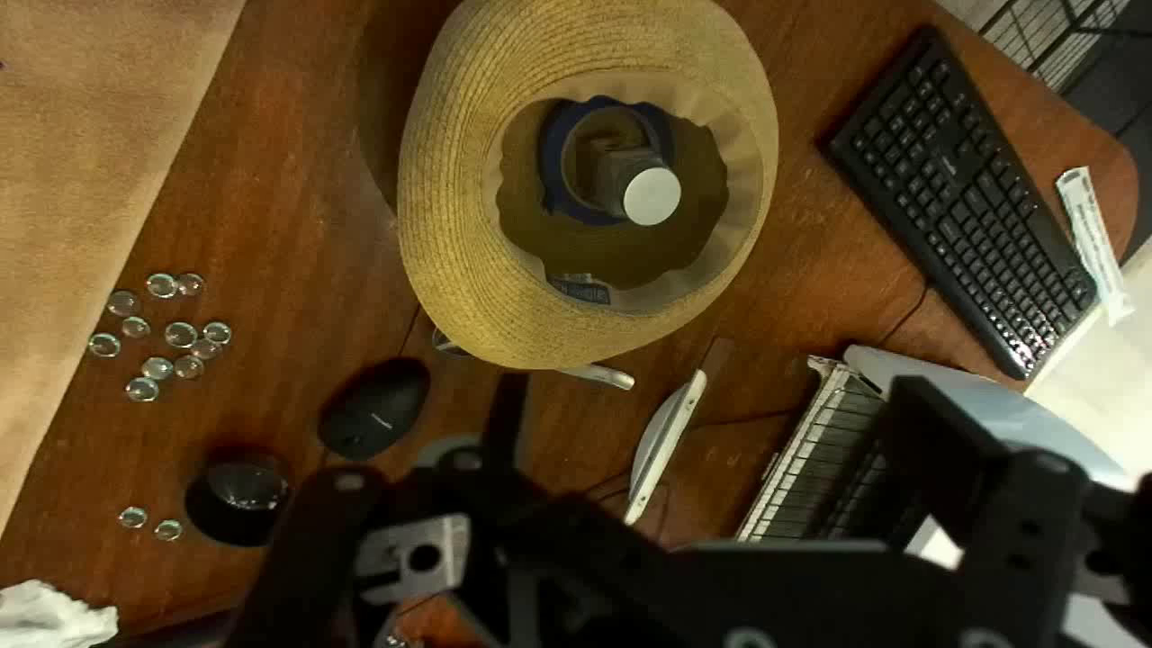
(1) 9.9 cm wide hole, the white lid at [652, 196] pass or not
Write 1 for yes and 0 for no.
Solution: 1
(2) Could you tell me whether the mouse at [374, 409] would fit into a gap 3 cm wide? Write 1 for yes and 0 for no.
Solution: 0
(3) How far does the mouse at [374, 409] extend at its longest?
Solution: Best guess, 10.8 cm.
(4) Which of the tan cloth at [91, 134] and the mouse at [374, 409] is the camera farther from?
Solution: My answer is the mouse.
